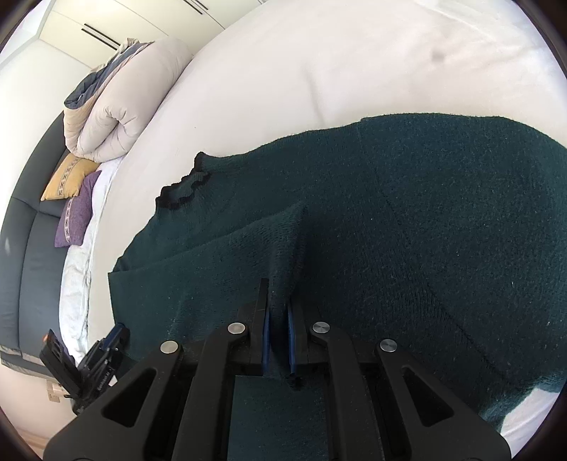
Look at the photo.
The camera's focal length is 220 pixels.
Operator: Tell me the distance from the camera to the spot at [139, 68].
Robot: 690 millimeters
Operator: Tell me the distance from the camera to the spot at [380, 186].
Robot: 133 millimeters
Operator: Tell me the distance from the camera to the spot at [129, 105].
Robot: 685 millimeters
